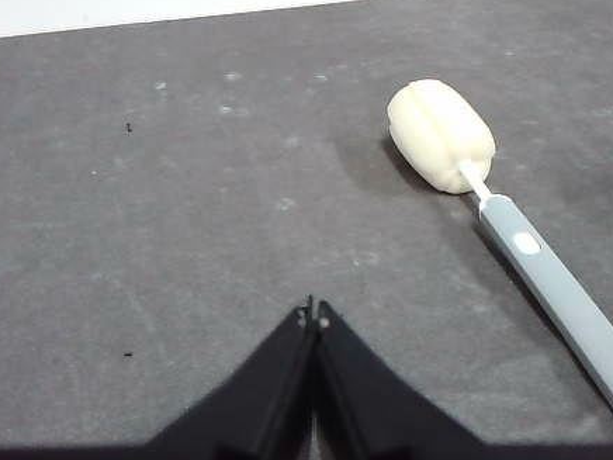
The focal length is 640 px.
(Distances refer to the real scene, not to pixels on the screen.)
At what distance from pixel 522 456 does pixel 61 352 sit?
281mm

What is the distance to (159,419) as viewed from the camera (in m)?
0.267

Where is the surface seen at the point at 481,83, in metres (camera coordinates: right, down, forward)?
(0.152, -0.127, 0.549)

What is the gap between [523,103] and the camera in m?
0.512

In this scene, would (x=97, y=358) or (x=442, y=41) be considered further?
(x=442, y=41)

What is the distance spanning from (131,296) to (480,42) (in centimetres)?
45.3

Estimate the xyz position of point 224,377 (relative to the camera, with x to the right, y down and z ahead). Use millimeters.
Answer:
(-36, 64, 283)

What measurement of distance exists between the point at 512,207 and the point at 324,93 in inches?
9.55

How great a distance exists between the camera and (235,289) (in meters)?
0.333

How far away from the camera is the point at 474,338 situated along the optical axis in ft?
0.969

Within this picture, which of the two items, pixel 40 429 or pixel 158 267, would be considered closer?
pixel 40 429

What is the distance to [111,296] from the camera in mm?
333

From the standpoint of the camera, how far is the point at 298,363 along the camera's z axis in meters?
0.106

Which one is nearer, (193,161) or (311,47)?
(193,161)

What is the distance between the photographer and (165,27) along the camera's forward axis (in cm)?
70.7

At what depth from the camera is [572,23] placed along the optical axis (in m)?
0.666

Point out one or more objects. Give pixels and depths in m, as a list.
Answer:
- brush (554,297): 0.295 m

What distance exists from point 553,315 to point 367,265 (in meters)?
0.096
